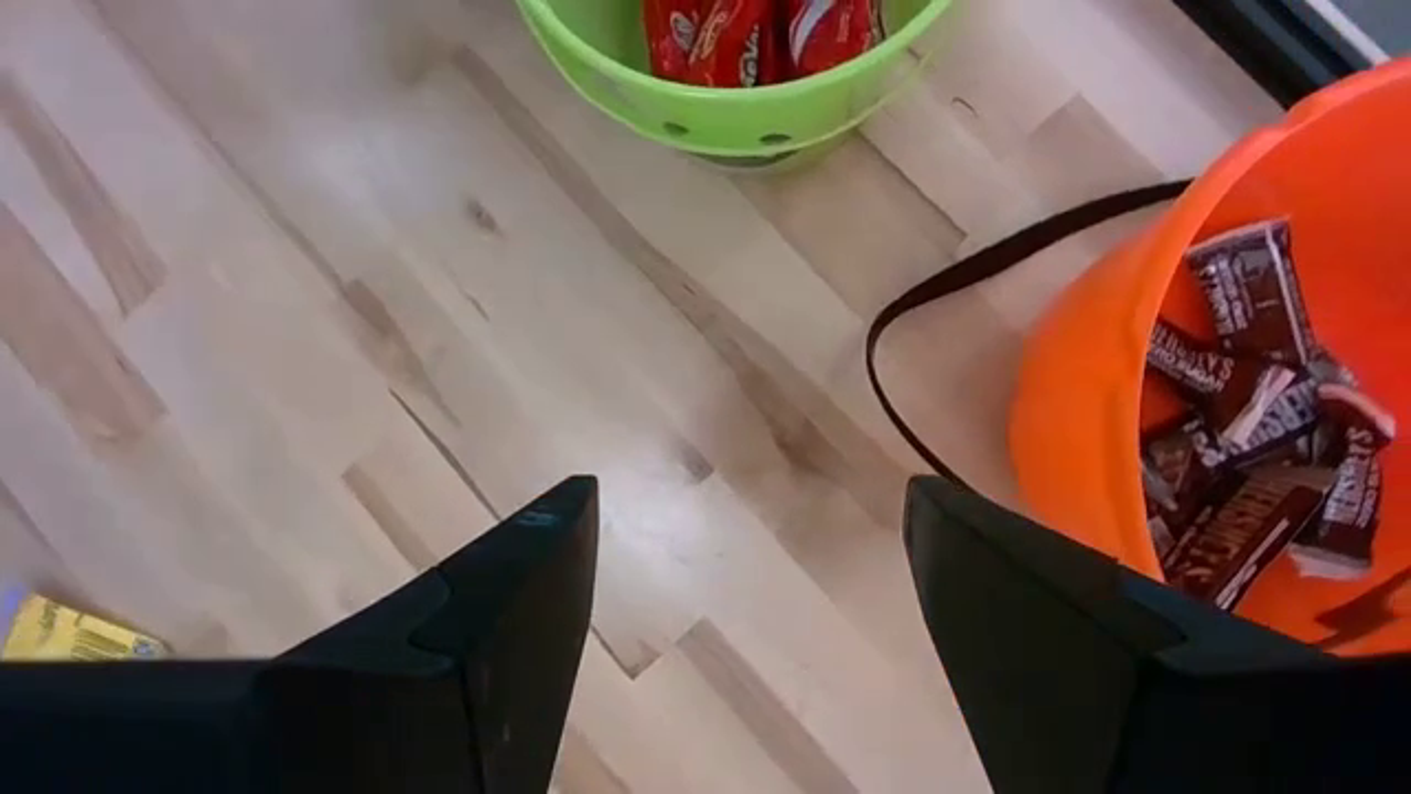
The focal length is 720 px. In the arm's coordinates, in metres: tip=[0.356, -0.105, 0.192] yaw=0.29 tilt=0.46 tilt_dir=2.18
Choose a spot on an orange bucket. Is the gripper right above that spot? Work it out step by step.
Orange bucket: at (1204, 444)
Where the gripper would land: (799, 472)
Error right in the image ~ 0.158 m
Error up in the image ~ 0.012 m
Image right, in the arm's axes = (cos(yaw), sin(yaw)) = (cos(0.29), sin(0.29)) = (0.958, 0.286)
Image up, in the arm's axes = (-sin(yaw), cos(yaw)) = (-0.286, 0.958)
Move = error right * image right + error up * image up = 0.158 * (0.958, 0.286) + 0.012 * (-0.286, 0.958) = (0.148, 0.057) m
Goal = tip + move = (0.356, -0.105) + (0.148, 0.057) = (0.504, -0.048) m
Length of the move = sqrt(0.148**2 + 0.057**2) = 0.159 m
Lined up (within 0.02 m)? 0.159 >= 0.02, so no
